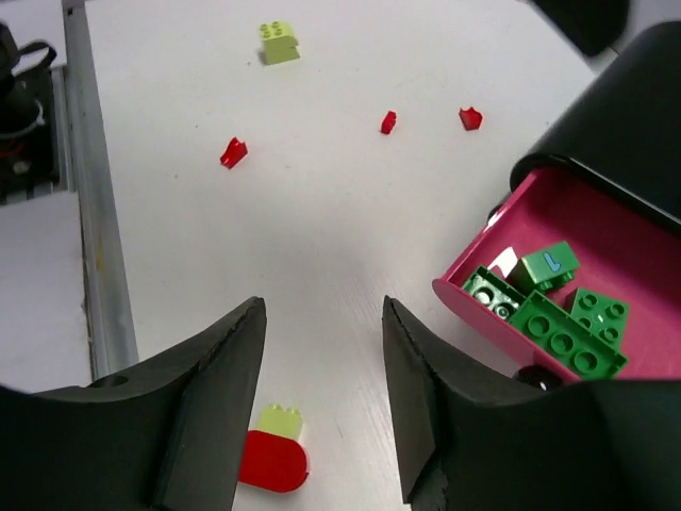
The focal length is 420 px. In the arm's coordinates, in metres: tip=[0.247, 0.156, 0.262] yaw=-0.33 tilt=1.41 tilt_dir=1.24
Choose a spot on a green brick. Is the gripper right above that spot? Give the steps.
Green brick: at (545, 324)
Where the gripper would land: (334, 420)
Offset right in the image: about 0.133 m
Offset up in the image: about 0.035 m
Image right, in the arm's axes = (cos(yaw), sin(yaw)) = (cos(-0.33), sin(-0.33)) = (0.946, -0.324)
Image up, in the arm's axes = (-sin(yaw), cos(yaw)) = (0.324, 0.946)
Move = offset right * image right + offset up * image up = 0.133 * (0.946, -0.324) + 0.035 * (0.324, 0.946) = (0.137, -0.010) m
New position = tip + move = (0.247, 0.156) + (0.137, -0.010) = (0.384, 0.146) m
Distance to move = sqrt(0.137^2 + (-0.010)^2) = 0.137 m
Lined up (within 0.02 m)? 0.137 >= 0.02, so no
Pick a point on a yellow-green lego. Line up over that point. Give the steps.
Yellow-green lego: at (278, 421)
Where the gripper would land: (334, 420)
Offset right in the image: about -0.045 m
Offset up in the image: about -0.005 m
Image right, in the arm's axes = (cos(yaw), sin(yaw)) = (cos(-0.33), sin(-0.33)) = (0.946, -0.324)
Image up, in the arm's axes = (-sin(yaw), cos(yaw)) = (0.324, 0.946)
Move = offset right * image right + offset up * image up = -0.045 * (0.946, -0.324) + (-0.005) * (0.324, 0.946) = (-0.044, 0.010) m
New position = tip + move = (0.247, 0.156) + (-0.044, 0.010) = (0.203, 0.166) m
Distance to move = sqrt((-0.044)^2 + 0.010^2) = 0.045 m
Already lined up (within 0.02 m)? 0.045 >= 0.02, so no
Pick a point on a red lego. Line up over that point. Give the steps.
Red lego: at (237, 149)
Where the gripper would land: (334, 420)
Offset right in the image: about -0.119 m
Offset up in the image: about 0.302 m
Image right, in the arm's axes = (cos(yaw), sin(yaw)) = (cos(-0.33), sin(-0.33)) = (0.946, -0.324)
Image up, in the arm's axes = (-sin(yaw), cos(yaw)) = (0.324, 0.946)
Move = offset right * image right + offset up * image up = -0.119 * (0.946, -0.324) + 0.302 * (0.324, 0.946) = (-0.015, 0.324) m
New position = tip + move = (0.247, 0.156) + (-0.015, 0.324) = (0.232, 0.480) m
Distance to move = sqrt((-0.015)^2 + 0.324^2) = 0.324 m
Already lined up (within 0.02 m)? 0.324 >= 0.02, so no
